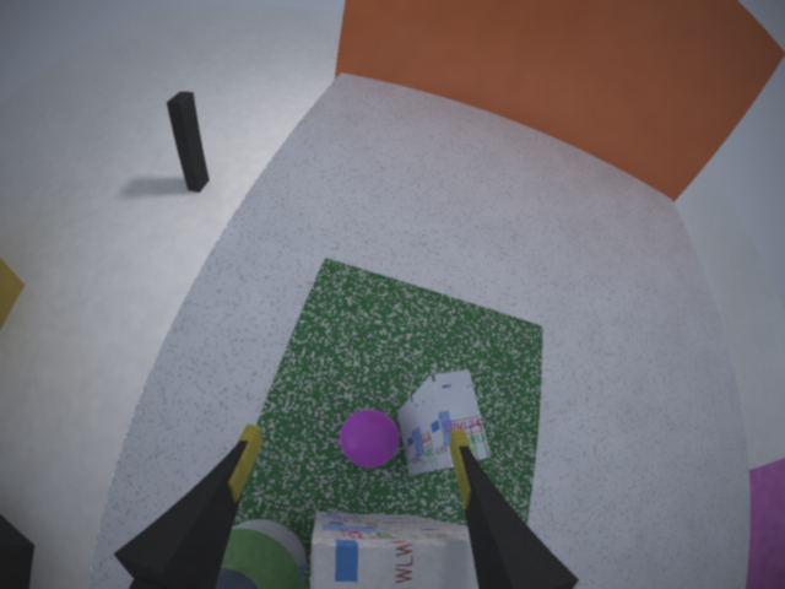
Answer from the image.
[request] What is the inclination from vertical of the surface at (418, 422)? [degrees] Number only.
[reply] 0
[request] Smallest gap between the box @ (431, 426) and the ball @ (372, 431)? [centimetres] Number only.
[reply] 0.8
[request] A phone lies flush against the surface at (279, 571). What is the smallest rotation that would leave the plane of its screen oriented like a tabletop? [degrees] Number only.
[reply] 59
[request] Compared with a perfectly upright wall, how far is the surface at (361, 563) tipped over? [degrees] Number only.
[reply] 90
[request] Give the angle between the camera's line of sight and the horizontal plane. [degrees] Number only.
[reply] 56
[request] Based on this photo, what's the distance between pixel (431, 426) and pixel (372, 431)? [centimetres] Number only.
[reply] 4.5
